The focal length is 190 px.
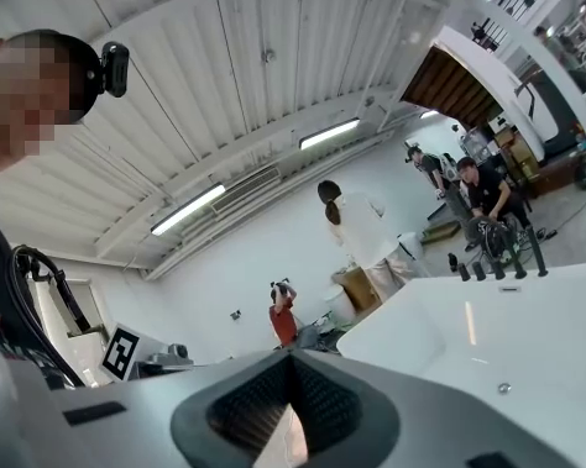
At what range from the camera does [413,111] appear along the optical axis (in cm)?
325.4

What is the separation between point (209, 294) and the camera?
3.06 meters

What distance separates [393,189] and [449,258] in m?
2.25

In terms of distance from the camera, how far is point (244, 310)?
3.02m

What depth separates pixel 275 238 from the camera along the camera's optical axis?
3339 millimetres

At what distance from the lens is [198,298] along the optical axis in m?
3.03

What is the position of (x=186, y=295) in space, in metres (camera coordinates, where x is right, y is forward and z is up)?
(-1.974, 3.033, -1.100)

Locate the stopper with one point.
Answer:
[501,389]

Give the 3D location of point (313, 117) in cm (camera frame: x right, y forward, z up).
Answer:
(25.6, 221.2, 147.6)

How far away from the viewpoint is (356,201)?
55.05 inches

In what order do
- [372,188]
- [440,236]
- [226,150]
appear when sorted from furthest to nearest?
[372,188] > [440,236] > [226,150]

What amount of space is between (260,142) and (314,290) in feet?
7.96

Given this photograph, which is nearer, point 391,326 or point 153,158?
point 391,326

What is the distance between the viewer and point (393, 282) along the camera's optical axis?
1.33m

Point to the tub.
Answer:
(561, 315)

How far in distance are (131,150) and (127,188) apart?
0.47m

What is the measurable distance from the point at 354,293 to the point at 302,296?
41.96 inches

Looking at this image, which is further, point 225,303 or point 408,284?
point 225,303

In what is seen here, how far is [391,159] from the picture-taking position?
12.392ft
